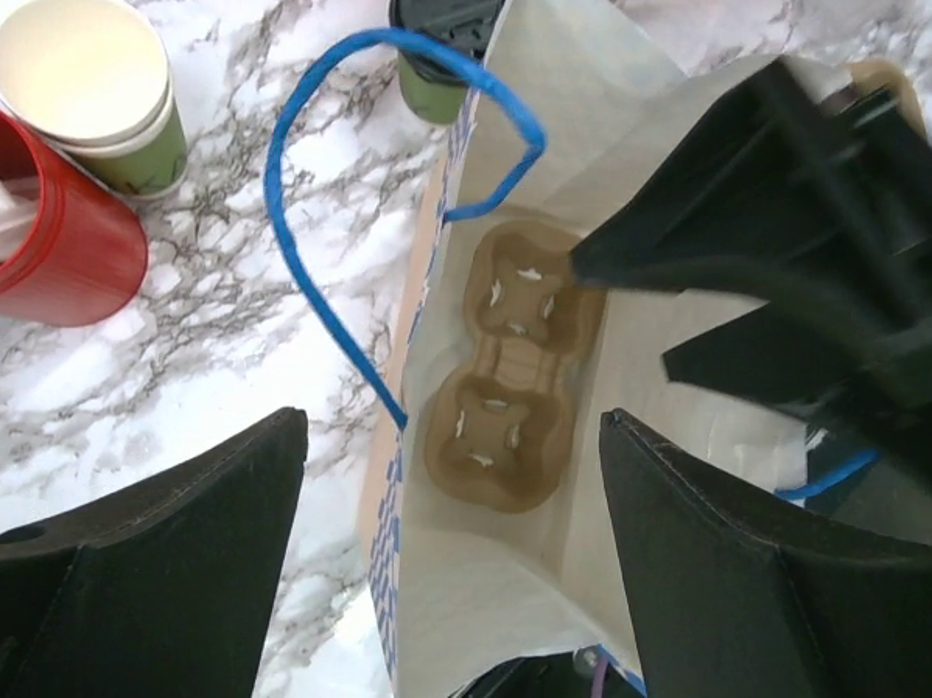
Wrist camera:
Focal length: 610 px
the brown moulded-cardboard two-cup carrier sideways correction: Right by 1.3 inches.
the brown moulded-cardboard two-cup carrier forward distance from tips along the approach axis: 7.8 inches.
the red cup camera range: 12.2 inches.
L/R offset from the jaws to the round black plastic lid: Left by 0.5 inches.
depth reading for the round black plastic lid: 15.1 inches.
